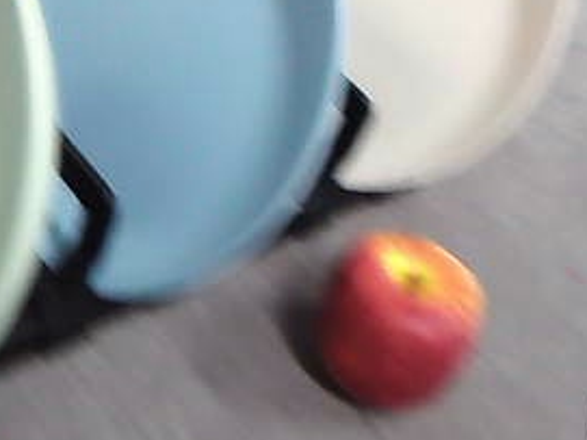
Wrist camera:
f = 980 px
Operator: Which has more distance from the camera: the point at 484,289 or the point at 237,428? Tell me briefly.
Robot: The point at 484,289.
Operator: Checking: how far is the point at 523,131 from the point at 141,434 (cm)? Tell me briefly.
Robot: Best guess: 37.0 cm.
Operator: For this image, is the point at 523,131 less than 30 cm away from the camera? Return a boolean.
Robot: False
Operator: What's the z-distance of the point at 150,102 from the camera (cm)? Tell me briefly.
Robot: It's about 43.4 cm away.
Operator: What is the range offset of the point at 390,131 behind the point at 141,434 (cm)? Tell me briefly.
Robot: by 12.2 cm
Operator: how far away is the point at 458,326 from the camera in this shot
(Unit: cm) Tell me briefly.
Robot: 42.4 cm or so.
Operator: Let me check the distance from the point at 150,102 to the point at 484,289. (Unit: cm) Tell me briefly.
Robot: I'd say 22.3 cm.
